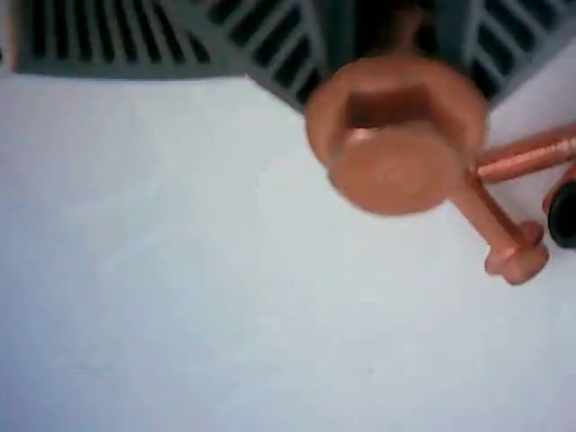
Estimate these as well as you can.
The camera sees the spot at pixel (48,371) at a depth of 18.6 cm.
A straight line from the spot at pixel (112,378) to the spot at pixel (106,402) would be 1.0 cm long.
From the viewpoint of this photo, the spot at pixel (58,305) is 20.1 cm away.
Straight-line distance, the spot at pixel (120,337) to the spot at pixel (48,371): 3.3 cm.
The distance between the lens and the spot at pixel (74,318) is 20.0 cm.
